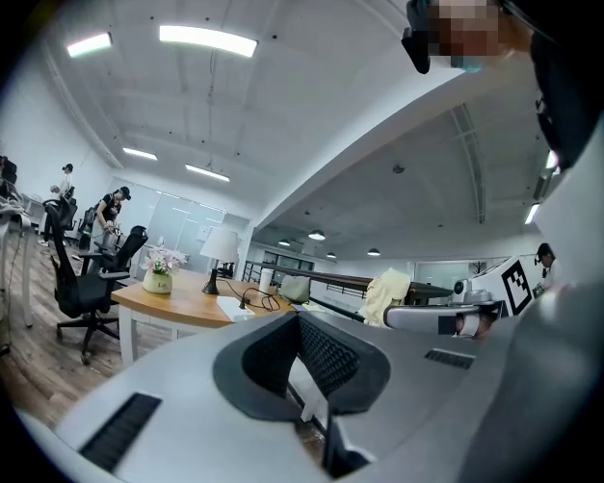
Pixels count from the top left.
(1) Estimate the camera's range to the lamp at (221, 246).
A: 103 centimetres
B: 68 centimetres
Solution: B
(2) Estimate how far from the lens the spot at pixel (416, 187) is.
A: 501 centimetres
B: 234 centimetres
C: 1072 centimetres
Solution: B
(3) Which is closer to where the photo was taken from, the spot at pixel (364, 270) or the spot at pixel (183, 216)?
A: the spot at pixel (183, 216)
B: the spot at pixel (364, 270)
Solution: A
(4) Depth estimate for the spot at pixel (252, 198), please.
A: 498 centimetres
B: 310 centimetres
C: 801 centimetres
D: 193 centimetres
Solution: A
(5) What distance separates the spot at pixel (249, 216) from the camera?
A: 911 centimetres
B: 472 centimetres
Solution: B
